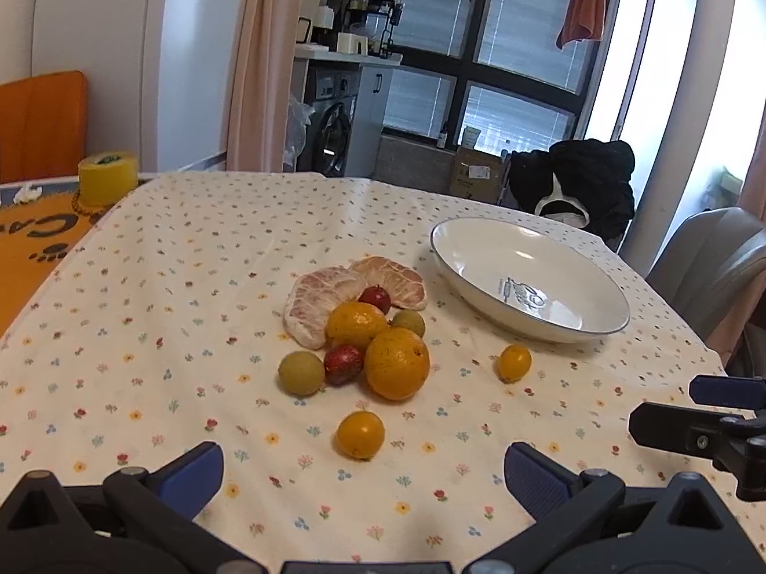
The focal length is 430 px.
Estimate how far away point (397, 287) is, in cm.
35.5
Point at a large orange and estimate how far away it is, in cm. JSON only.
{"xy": [397, 362], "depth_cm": 25.1}
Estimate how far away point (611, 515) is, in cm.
7.7
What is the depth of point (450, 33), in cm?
226.8
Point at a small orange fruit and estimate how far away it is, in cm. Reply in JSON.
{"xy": [360, 433], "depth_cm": 22.4}
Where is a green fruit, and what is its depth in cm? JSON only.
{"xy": [301, 373], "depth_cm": 25.1}
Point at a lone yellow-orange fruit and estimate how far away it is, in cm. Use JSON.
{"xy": [514, 362], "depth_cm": 29.8}
